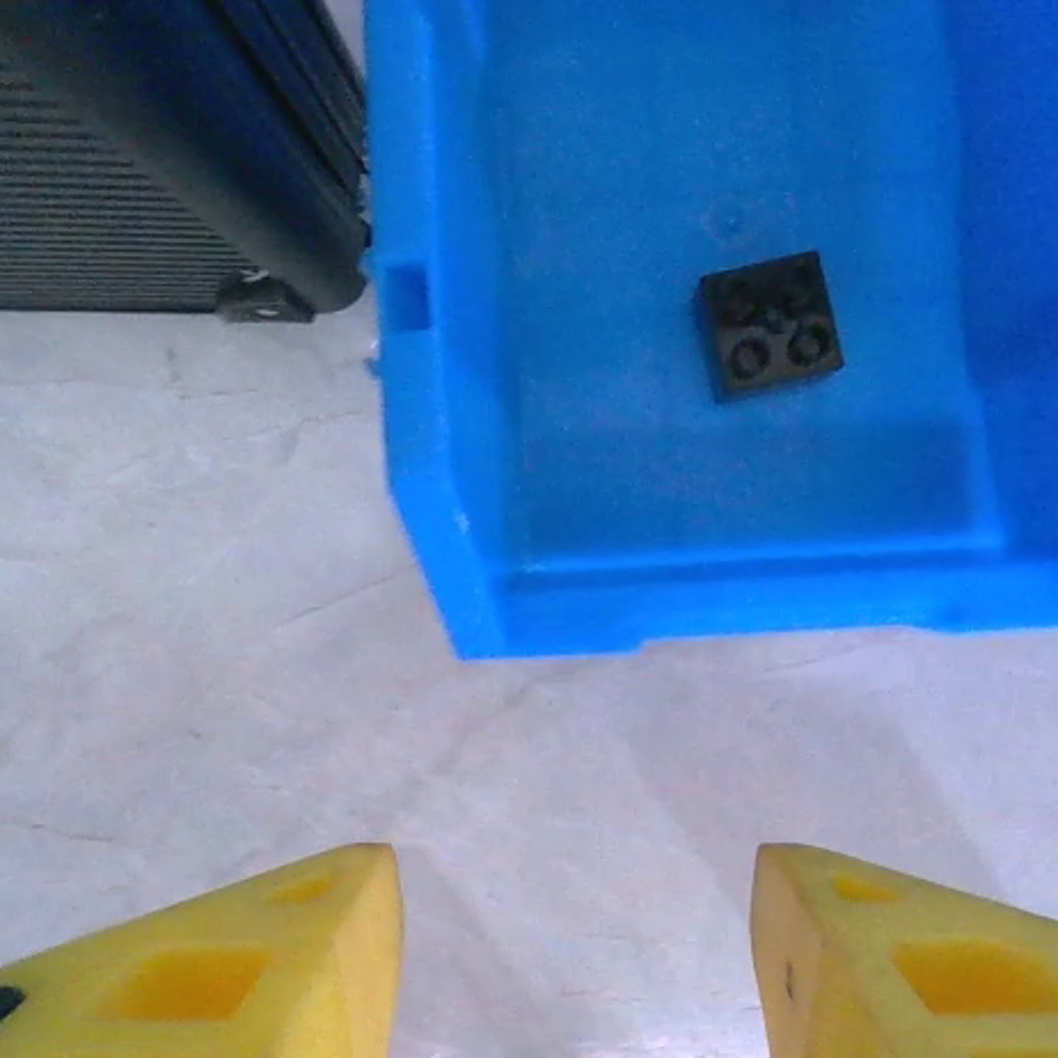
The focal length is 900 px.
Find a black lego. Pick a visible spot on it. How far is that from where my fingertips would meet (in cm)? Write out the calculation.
Where the fingertips would meet: at (576, 892), depth ≈ 9.3 cm
Black lego: at (770, 321), depth ≈ 23.2 cm
Forward = object depth - fingertip depth = 23.2 - 9.3 = 13.9 cm
Right of the fingertips ≈ 5.1 cm
Down from the fingertips ≈ -9.5 cm
Distance = √(forward² + right² + down²) = √(13.9² + 5.1² + (-9.5)²) = 17.6 cm
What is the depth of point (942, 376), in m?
0.25
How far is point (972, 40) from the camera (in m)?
0.24
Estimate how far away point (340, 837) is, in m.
0.26
